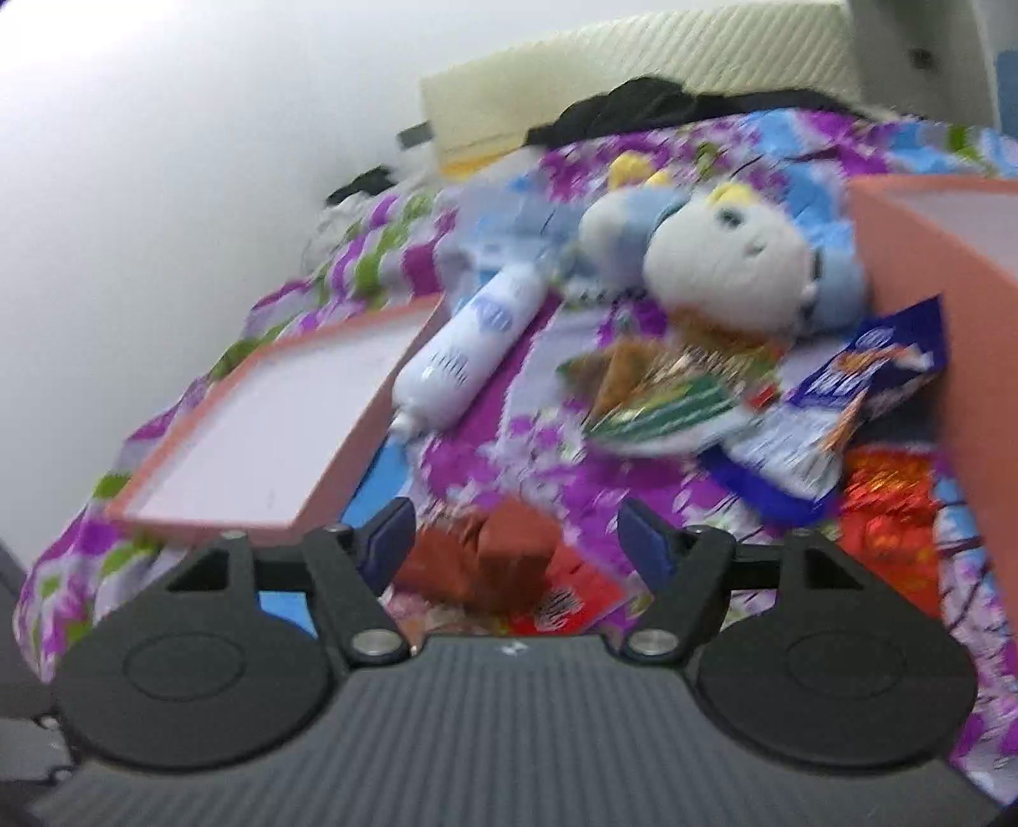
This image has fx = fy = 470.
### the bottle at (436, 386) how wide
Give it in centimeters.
approx. 5.7 centimeters

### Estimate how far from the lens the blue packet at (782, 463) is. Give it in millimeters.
approx. 207 millimeters

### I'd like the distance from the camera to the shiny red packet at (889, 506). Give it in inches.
approx. 6.7 inches

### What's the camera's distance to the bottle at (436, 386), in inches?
approx. 13.6 inches

